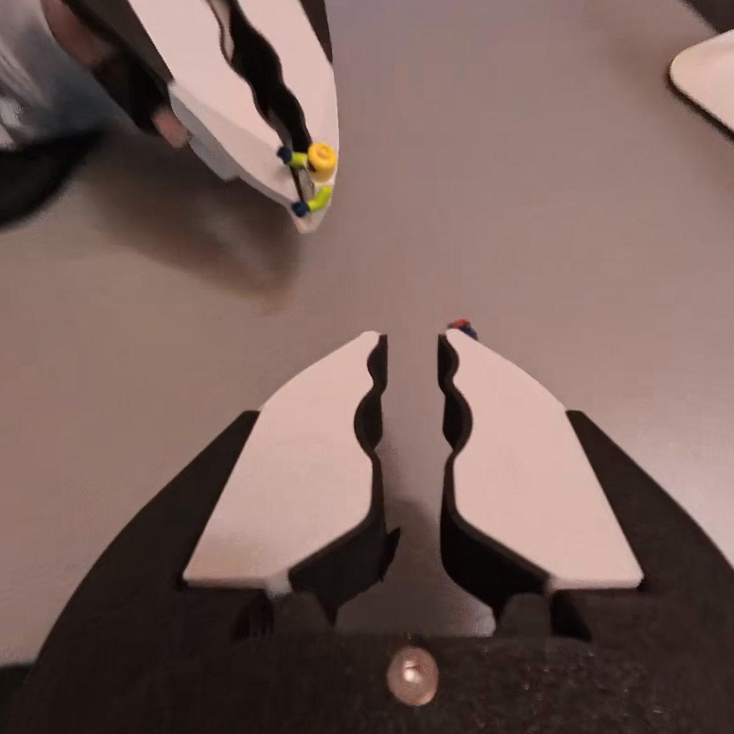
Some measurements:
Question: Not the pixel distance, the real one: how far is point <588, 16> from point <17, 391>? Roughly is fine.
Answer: 17 inches

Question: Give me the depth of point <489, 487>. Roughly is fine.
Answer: 3 inches

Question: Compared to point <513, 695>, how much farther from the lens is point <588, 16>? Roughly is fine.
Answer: 10 inches

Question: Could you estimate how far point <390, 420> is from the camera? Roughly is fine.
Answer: 8 inches

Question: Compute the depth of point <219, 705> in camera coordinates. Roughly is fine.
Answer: 2 inches

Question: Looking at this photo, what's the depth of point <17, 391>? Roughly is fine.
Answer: 9 inches

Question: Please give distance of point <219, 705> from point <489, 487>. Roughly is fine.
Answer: 2 inches

